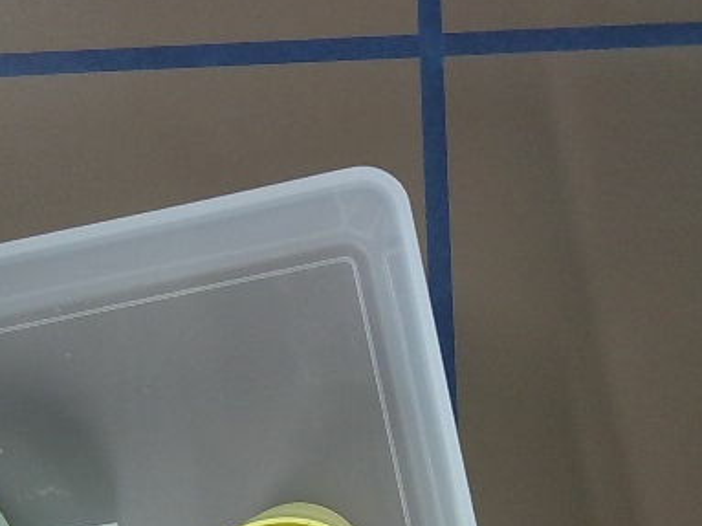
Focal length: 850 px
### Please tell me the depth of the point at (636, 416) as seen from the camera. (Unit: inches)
14.1 inches

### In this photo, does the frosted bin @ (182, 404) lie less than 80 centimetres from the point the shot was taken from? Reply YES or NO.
YES

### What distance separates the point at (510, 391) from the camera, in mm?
357 millimetres

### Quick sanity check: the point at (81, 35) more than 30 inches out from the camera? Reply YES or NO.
NO

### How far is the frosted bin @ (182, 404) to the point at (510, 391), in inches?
5.4 inches

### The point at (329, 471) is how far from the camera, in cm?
35.0 centimetres

